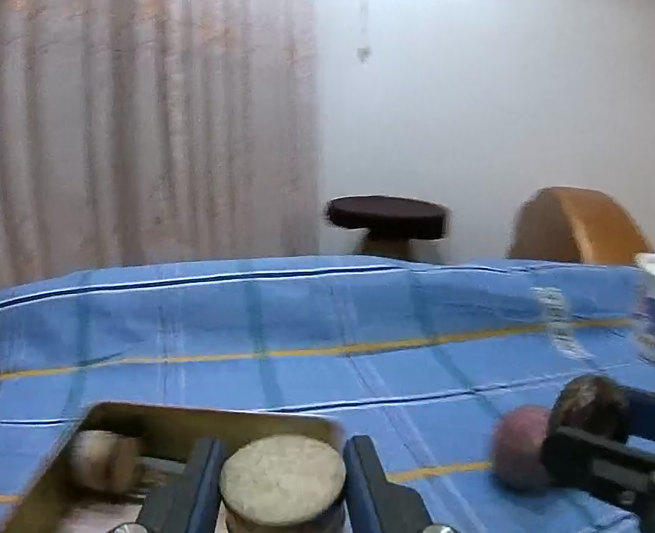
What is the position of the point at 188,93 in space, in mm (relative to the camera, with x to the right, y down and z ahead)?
(-476, -631, 1492)

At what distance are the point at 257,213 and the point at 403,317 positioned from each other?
180.7 centimetres

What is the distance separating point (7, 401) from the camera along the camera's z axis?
0.289 m

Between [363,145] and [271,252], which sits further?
[363,145]

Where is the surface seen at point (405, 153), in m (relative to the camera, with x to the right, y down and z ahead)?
(0.460, -0.667, 2.596)

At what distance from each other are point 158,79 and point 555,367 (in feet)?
4.519

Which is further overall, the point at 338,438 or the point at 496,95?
the point at 496,95

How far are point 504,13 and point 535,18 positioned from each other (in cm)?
18.6

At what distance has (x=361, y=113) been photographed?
8.461ft

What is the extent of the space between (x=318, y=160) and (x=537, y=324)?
7.703 ft

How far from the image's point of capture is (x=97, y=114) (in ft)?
3.759

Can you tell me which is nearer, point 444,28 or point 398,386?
point 398,386

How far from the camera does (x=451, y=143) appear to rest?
8.278 feet

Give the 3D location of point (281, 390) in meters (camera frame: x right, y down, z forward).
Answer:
(-0.034, 0.093, 0.334)

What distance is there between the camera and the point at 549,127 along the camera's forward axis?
2344 millimetres

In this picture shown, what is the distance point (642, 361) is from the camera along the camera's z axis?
0.398 metres

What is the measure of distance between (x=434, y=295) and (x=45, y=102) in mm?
1111

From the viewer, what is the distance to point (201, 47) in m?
1.545

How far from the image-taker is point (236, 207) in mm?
1950

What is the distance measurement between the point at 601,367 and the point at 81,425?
444 millimetres

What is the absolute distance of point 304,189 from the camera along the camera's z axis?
2546 millimetres

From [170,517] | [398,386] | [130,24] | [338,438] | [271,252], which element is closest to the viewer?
[170,517]

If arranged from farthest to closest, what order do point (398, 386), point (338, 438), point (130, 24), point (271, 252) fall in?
1. point (271, 252)
2. point (130, 24)
3. point (398, 386)
4. point (338, 438)
